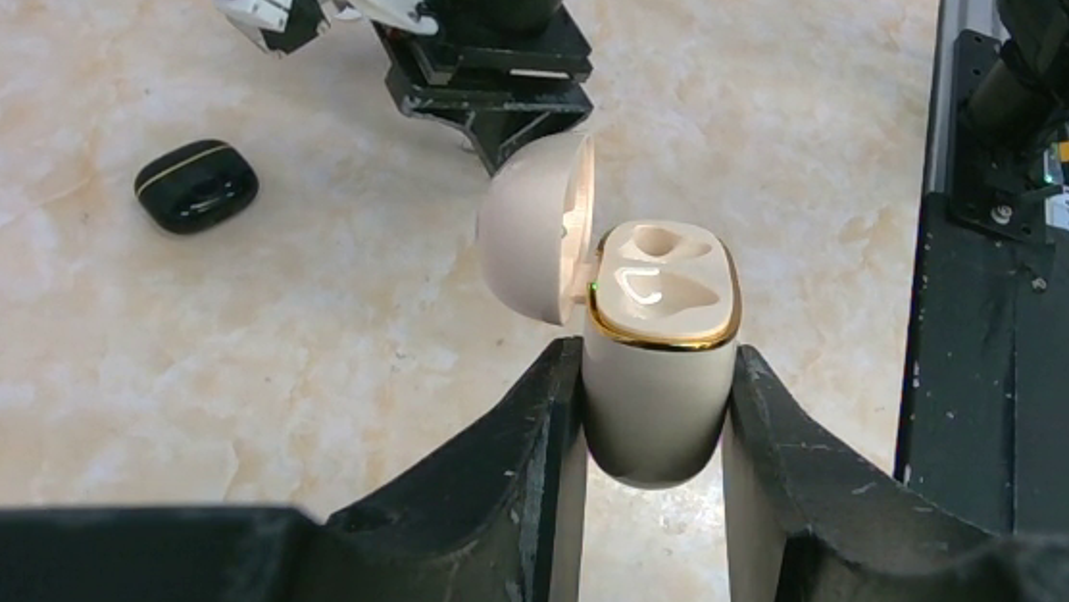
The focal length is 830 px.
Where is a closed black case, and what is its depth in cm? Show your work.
Position in the image: (197, 187)
Endpoints: (147, 211), (246, 161)
Size in the image = √((246 - 147)² + (211 - 161)²) = 111 px
Real size ≈ 5.2 cm
Distance = focal length · real size / size in the image = 830 · 5.2 / 111 = 38.9 cm
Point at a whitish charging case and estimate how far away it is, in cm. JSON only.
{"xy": [660, 327], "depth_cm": 11.4}
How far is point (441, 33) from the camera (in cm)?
34.1
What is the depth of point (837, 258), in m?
0.515
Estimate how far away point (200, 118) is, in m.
0.460
